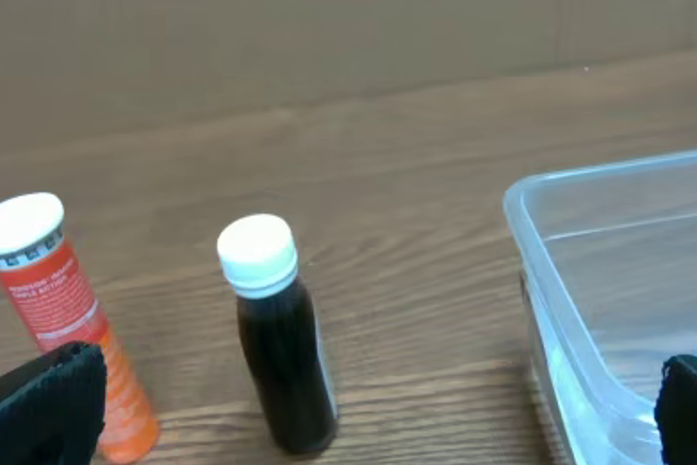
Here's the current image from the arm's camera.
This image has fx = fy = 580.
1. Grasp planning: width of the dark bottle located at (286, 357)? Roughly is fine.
33 mm
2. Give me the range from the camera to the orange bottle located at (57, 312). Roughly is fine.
224 mm
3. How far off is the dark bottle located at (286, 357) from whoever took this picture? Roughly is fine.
233 mm
